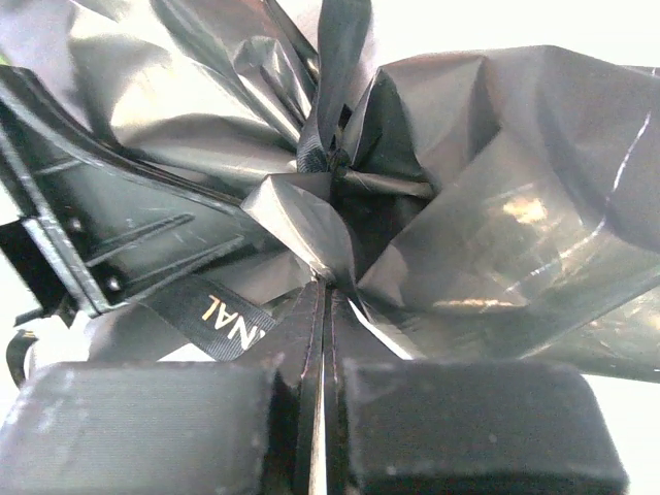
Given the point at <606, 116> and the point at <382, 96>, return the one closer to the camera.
The point at <606, 116>.
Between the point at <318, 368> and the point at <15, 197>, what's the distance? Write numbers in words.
Thirteen centimetres.
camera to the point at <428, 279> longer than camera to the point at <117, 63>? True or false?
False.
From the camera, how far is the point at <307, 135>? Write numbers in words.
Sixteen centimetres.
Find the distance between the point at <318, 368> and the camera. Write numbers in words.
Eight centimetres.
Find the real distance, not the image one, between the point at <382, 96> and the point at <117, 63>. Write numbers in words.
Twelve centimetres.
